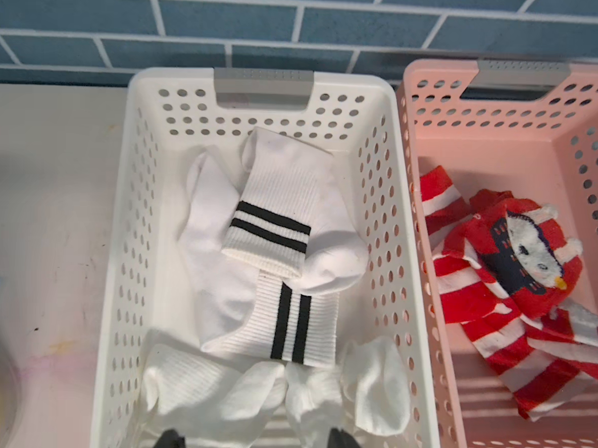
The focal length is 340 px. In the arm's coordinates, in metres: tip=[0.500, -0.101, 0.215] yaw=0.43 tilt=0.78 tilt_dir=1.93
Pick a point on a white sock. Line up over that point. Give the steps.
White sock: pixel (218, 404)
Going straight down, the gripper lands at: (240, 382)
Offset right in the image: about -0.017 m
Offset up in the image: about -0.014 m
Image right, in the arm's axes = (cos(yaw), sin(yaw)) = (cos(0.43), sin(0.43)) = (0.909, 0.417)
Image up, in the arm's axes = (-sin(yaw), cos(yaw)) = (-0.417, 0.909)
Move = offset right * image right + offset up * image up = -0.017 * (0.909, 0.417) + (-0.014) * (-0.417, 0.909) = (-0.010, -0.020) m
Target = tip + move = (0.500, -0.101) + (-0.010, -0.020) = (0.490, -0.121) m
Length of the move = sqrt((-0.010)^2 + (-0.020)^2) = 0.022 m
Lined up before moving (within 0.02 m)? 0.022 >= 0.02, so no
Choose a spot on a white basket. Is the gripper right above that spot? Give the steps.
White basket: pixel (178, 120)
Going straight down, the gripper lands at: (240, 382)
Offset right in the image: about -0.060 m
Offset up in the image: about 0.209 m
Image right, in the arm's axes = (cos(yaw), sin(yaw)) = (cos(0.43), sin(0.43)) = (0.909, 0.417)
Image up, in the arm's axes = (-sin(yaw), cos(yaw)) = (-0.417, 0.909)
Move = offset right * image right + offset up * image up = -0.060 * (0.909, 0.417) + 0.209 * (-0.417, 0.909) = (-0.142, 0.165) m
Target = tip + move = (0.500, -0.101) + (-0.142, 0.165) = (0.358, 0.064) m
Length of the move = sqrt((-0.142)^2 + 0.165^2) = 0.218 m
Lined up (within 0.02 m)? 0.218 >= 0.02, so no
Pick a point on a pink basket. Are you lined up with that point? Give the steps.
Pink basket: pixel (576, 150)
Going straight down, the gripper lands at: (240, 382)
Offset right in the image: about 0.331 m
Offset up in the image: about 0.202 m
Image right, in the arm's axes = (cos(yaw), sin(yaw)) = (cos(0.43), sin(0.43)) = (0.909, 0.417)
Image up, in the arm's axes = (-sin(yaw), cos(yaw)) = (-0.417, 0.909)
Move = offset right * image right + offset up * image up = 0.331 * (0.909, 0.417) + 0.202 * (-0.417, 0.909) = (0.217, 0.322) m
Target = tip + move = (0.500, -0.101) + (0.217, 0.322) = (0.717, 0.221) m
Length of the move = sqrt(0.217^2 + 0.322^2) = 0.388 m
Lined up (within 0.02 m)? 0.388 >= 0.02, so no
